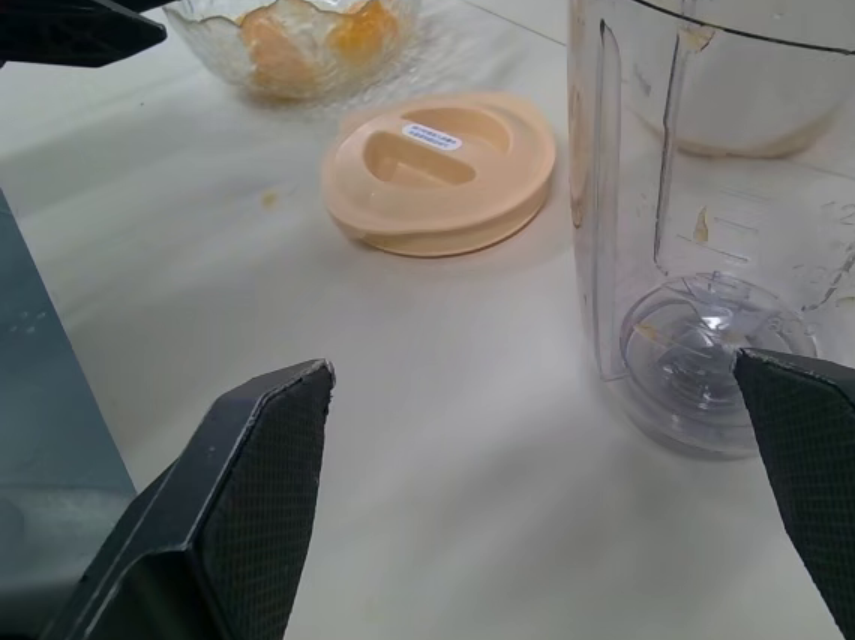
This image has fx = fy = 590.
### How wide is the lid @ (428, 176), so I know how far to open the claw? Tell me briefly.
4.8 in or so.

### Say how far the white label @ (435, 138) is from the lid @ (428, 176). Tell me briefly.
roughly 0.8 in

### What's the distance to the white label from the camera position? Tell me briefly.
It's roughly 12.3 in from the lens.

